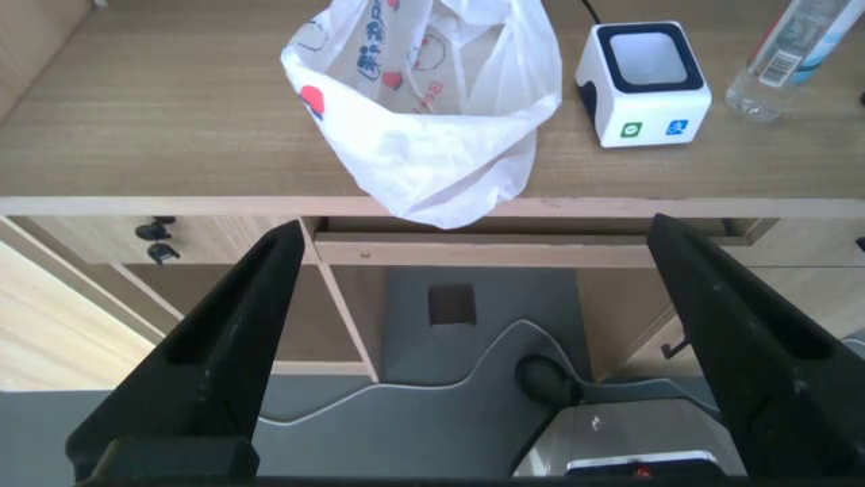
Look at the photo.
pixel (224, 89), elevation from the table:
0.0 in
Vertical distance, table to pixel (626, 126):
1.2 in
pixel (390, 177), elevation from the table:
2.1 in
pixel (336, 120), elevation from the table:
3.2 in
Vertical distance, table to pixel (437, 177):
1.9 in
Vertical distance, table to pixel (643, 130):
1.0 in
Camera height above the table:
12.7 in
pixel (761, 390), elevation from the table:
9.4 in
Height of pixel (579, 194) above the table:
0.0 in
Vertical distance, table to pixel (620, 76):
2.4 in
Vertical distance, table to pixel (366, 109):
3.7 in
